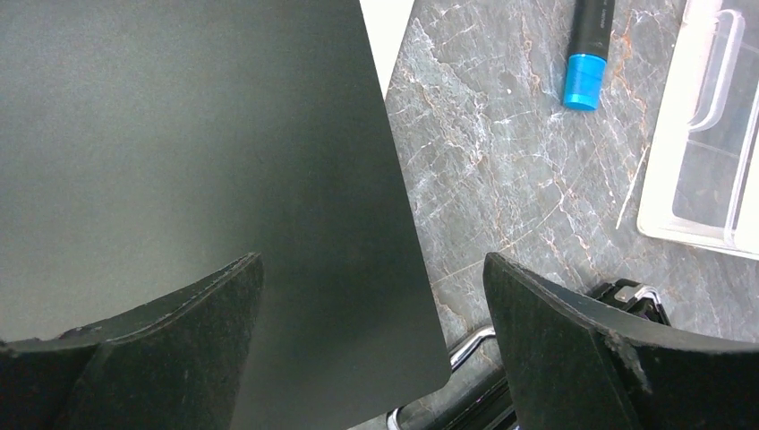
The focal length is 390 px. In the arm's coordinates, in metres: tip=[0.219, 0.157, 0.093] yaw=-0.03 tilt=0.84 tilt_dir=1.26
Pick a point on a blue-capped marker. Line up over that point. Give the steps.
Blue-capped marker: at (592, 24)
Spot straight below the gripper: (333, 233)
Gap right in the picture ≈ 0.170 m
Gap up in the picture ≈ 0.133 m
Picture right, in the arm's axes = (cos(yaw), sin(yaw)) = (cos(-0.03), sin(-0.03)) = (1.000, -0.030)
Picture up, in the arm's axes = (-sin(yaw), cos(yaw)) = (0.030, 1.000)
Move = gap right × picture right + gap up × picture up = 0.170 × (1.000, -0.030) + 0.133 × (0.030, 1.000) = (0.174, 0.128) m
Goal = tip + move = (0.219, 0.157) + (0.174, 0.128) = (0.393, 0.285) m
Length of the move = √(0.174² + 0.128²) = 0.216 m
Lined up before the move (within 0.02 m)? 0.216 ≥ 0.02, so no
